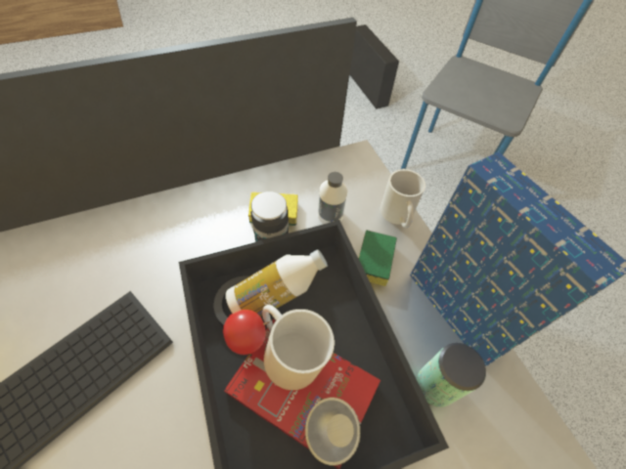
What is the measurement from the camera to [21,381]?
0.584m

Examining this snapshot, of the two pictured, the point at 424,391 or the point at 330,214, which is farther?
the point at 330,214

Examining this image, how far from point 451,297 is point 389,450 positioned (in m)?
0.260

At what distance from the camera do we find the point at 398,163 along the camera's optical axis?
204.3 centimetres

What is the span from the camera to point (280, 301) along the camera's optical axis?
1.976 ft

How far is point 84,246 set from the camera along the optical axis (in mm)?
744

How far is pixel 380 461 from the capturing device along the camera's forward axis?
557 mm

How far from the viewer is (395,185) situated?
809 mm

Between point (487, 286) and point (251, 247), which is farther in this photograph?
point (251, 247)

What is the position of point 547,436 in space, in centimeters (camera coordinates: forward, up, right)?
(58.9, -31.4, 36.5)

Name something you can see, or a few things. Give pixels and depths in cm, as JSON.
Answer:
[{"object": "mug", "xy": [296, 347], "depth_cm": 61.7}, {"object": "can", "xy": [452, 374], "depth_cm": 51.5}, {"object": "sponge", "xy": [378, 256], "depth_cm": 72.4}, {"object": "box", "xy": [509, 259], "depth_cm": 49.4}]

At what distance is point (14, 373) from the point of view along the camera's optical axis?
59.2 cm

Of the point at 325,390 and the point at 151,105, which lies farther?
the point at 151,105

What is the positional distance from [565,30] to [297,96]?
129.3 centimetres

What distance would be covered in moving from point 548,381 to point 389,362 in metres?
1.156

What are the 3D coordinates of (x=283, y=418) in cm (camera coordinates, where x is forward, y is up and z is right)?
(56.5, -27.6, -4.5)

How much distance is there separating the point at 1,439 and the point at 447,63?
1.979 m

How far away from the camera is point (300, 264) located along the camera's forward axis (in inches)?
23.51
